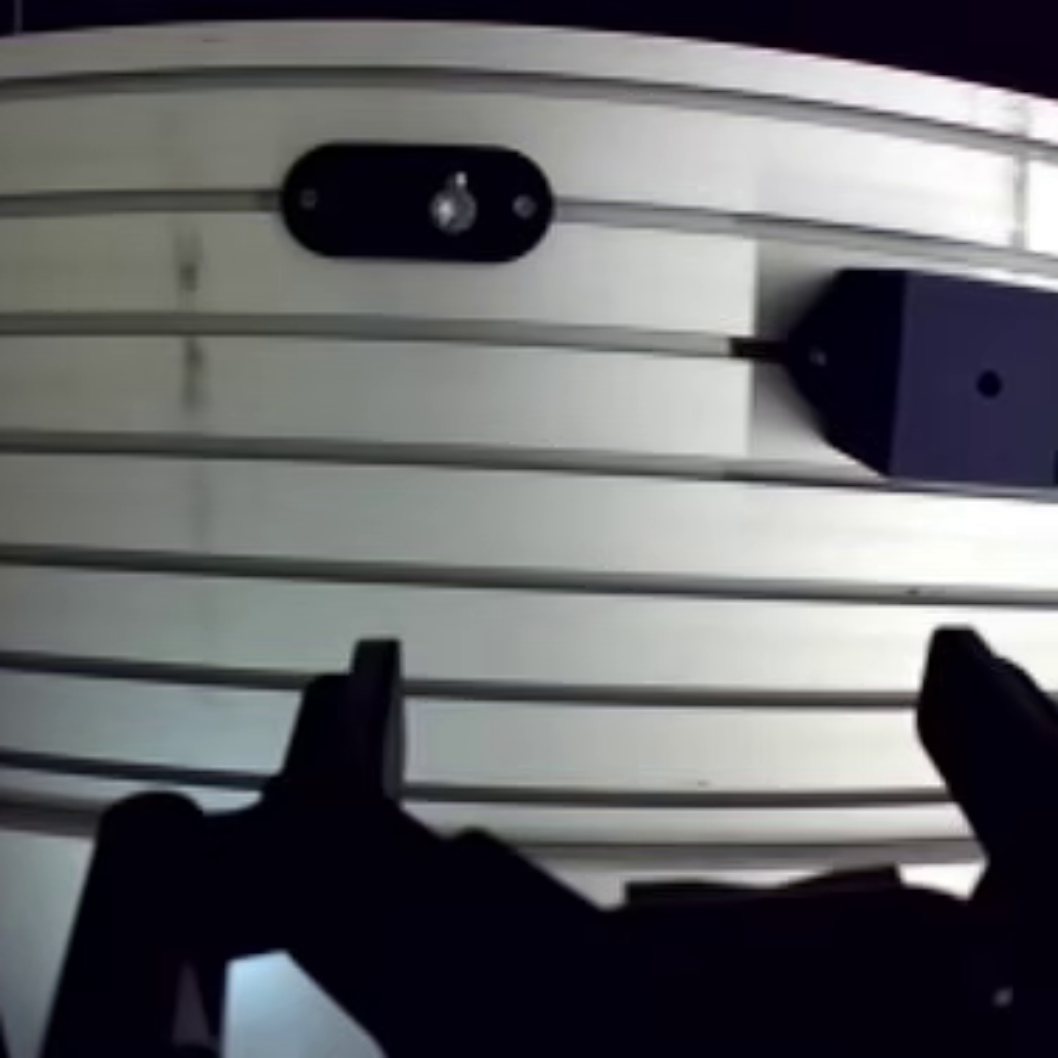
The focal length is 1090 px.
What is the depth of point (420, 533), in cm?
44.1
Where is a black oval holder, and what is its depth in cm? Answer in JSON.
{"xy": [358, 206], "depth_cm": 39.6}
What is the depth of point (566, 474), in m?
0.436
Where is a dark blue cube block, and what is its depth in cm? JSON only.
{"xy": [899, 395], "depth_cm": 35.7}
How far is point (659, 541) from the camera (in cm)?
44.3
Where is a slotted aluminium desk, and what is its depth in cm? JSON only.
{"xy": [415, 578], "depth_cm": 45.0}
